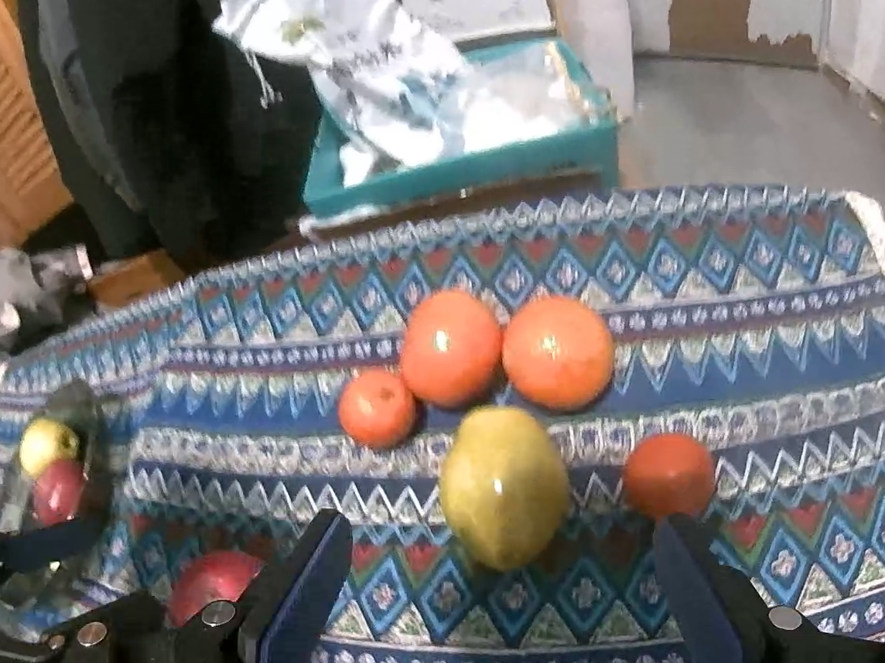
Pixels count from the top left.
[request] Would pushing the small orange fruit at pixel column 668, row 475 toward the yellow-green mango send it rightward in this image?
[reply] no
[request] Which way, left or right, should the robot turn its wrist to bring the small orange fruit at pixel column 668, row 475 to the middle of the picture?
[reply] right
